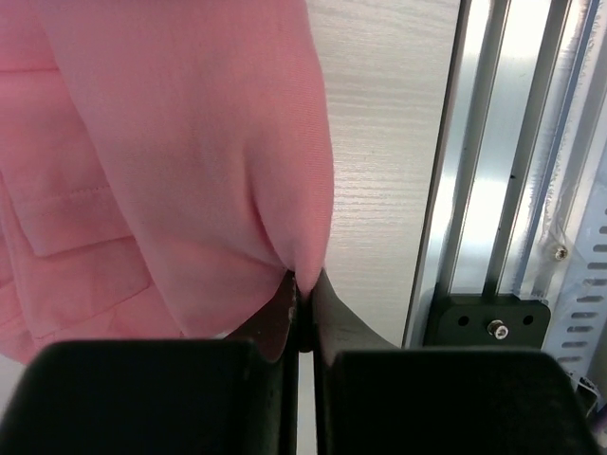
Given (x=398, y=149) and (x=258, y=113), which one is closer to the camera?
(x=258, y=113)

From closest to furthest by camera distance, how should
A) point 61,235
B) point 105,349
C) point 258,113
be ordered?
point 105,349, point 258,113, point 61,235

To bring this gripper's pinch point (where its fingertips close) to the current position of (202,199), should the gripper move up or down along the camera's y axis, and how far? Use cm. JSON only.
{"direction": "up", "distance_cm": 3.1}

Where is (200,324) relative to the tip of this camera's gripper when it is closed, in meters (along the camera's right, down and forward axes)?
(-0.050, 0.027, 0.026)

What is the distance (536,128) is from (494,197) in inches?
1.55

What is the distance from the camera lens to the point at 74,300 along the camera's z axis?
0.172m

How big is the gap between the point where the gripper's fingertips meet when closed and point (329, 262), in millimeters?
47

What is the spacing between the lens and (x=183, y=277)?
6.55 inches

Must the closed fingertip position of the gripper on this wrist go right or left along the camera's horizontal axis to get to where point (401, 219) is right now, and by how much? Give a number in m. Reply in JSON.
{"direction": "right", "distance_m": 0.050}

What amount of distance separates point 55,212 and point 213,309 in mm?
81

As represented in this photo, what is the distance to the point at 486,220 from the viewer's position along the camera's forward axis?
0.199 metres

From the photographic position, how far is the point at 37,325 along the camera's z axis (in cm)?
16.7

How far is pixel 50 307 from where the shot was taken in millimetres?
169

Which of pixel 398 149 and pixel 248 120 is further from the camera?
pixel 398 149

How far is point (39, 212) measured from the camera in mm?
159

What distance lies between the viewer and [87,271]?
17.3 cm

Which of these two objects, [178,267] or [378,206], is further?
[378,206]

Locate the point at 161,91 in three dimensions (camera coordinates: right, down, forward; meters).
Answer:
(-0.058, -0.054, 0.145)

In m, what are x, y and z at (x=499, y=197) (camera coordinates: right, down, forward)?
(0.101, -0.017, 0.196)

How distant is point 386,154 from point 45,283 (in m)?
0.169

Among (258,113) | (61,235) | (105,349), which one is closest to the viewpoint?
(105,349)

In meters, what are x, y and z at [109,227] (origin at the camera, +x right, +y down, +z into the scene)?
(-0.092, -0.001, 0.171)

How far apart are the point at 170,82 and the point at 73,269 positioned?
97mm

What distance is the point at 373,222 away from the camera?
19.1 cm

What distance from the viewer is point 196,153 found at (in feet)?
0.489

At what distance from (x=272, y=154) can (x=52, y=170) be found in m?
0.099

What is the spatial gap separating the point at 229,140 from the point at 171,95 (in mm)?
30
